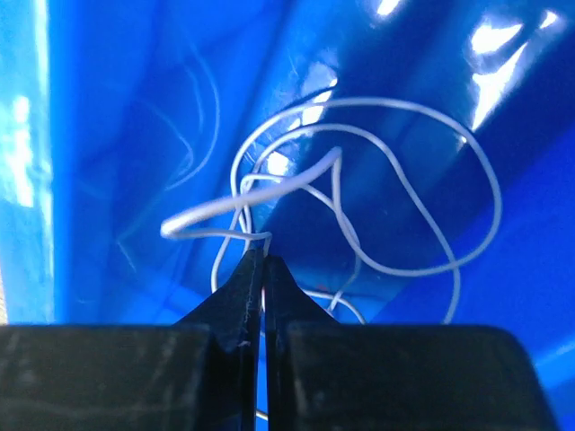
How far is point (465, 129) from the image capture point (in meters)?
0.112

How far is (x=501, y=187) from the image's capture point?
0.118m

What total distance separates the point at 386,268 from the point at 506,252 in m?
0.039

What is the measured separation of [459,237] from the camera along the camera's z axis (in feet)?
0.436

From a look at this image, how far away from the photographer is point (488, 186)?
120 mm

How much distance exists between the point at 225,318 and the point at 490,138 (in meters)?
0.088

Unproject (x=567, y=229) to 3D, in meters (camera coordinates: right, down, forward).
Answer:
(0.083, 0.004, 0.117)

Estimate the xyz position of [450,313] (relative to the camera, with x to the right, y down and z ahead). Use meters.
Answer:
(0.061, 0.037, 0.149)

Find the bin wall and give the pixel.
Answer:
(112, 135)

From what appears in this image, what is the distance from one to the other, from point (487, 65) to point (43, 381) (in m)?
0.114

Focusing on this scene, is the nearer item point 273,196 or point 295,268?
point 273,196

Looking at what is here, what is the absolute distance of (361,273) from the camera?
0.154 m

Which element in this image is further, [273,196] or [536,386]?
[273,196]

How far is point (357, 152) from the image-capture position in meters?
0.126

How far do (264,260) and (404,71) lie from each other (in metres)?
0.073

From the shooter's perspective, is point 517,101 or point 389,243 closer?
point 517,101

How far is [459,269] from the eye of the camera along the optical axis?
0.454 ft

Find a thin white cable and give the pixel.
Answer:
(284, 188)

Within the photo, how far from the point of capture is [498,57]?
10.0 centimetres
